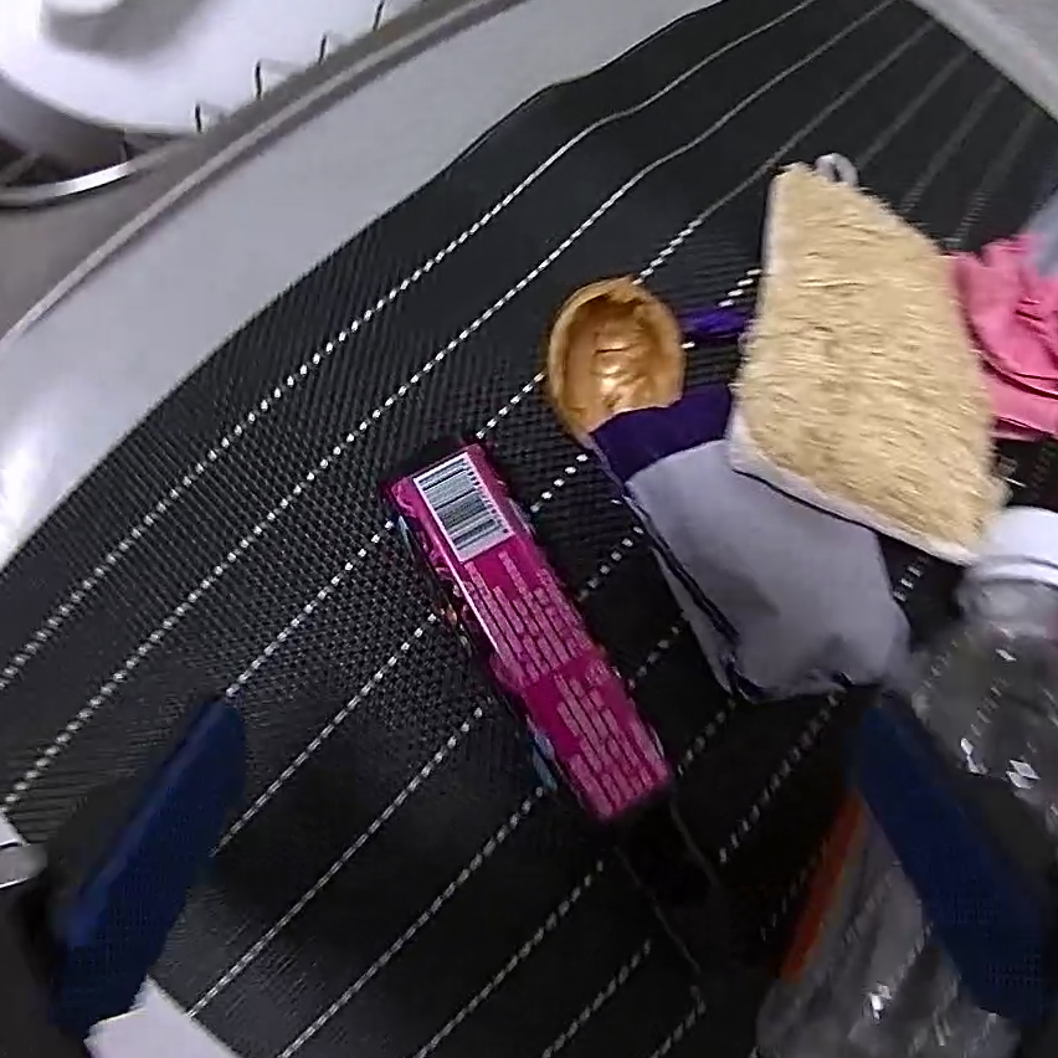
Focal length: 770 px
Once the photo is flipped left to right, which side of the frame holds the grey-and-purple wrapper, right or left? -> left
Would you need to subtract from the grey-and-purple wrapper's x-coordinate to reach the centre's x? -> yes
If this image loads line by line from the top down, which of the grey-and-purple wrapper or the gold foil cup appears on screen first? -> the gold foil cup
